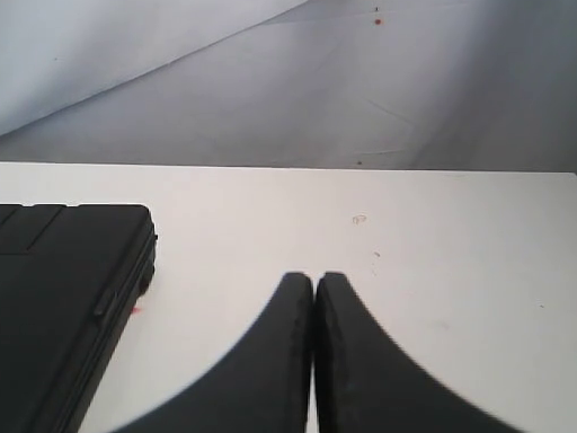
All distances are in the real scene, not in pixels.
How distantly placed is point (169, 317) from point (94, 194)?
0.253 m

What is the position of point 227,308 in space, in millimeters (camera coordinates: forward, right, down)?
(459, -50, 74)

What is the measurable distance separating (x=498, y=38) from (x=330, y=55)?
278 mm

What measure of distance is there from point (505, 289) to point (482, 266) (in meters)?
0.035

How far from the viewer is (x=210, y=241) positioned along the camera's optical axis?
0.549 metres

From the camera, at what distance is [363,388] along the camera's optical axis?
0.073 metres

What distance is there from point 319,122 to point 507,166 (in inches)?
14.12

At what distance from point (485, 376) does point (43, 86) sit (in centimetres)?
85.0

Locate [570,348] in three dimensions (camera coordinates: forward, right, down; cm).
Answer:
(41.5, 20.9, 9.8)

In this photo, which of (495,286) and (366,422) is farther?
(495,286)

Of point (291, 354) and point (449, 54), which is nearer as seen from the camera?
point (291, 354)

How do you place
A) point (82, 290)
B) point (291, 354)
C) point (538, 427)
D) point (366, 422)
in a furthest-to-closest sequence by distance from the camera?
point (82, 290) → point (538, 427) → point (291, 354) → point (366, 422)

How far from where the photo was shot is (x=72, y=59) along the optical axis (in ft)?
3.026

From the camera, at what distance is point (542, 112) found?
954mm

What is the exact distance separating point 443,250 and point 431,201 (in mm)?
106

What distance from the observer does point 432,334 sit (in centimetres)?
42.9

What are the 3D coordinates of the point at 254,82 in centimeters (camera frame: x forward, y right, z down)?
(94.8, -5.9, -23.0)

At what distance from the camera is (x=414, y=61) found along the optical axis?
92.6 cm

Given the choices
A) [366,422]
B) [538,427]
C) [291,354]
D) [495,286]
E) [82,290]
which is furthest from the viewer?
[495,286]

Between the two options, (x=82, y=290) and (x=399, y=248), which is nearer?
(x=82, y=290)

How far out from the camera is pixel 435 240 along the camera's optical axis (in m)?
0.548

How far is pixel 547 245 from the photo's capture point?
0.541 metres

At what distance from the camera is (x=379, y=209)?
608 mm
